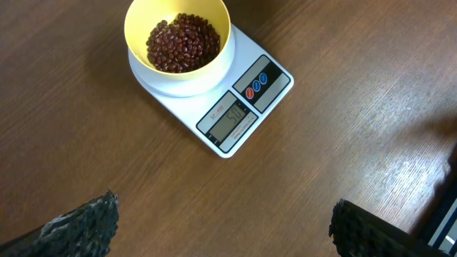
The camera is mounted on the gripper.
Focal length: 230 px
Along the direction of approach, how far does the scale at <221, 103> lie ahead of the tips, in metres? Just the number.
0.223
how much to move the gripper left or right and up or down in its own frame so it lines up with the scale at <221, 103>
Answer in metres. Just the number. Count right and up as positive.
(-0.009, -0.033)
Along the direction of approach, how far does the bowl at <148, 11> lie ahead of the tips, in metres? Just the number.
0.247
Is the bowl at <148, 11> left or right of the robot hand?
left
